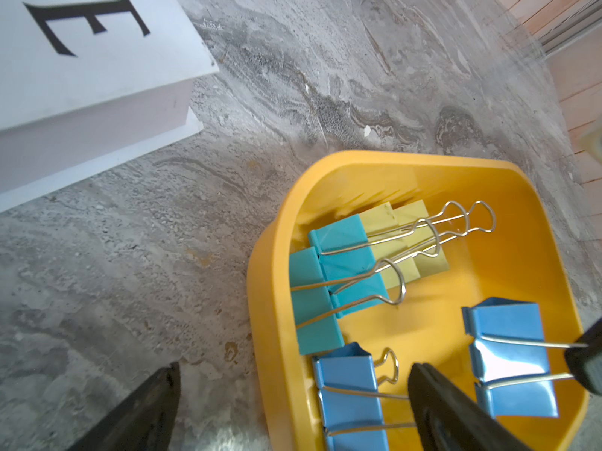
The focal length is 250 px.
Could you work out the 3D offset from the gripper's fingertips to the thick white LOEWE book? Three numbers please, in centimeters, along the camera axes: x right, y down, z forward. (-7.2, -9.3, -1.7)
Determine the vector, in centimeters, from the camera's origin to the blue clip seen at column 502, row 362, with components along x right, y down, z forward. (10.1, 6.2, 12.4)
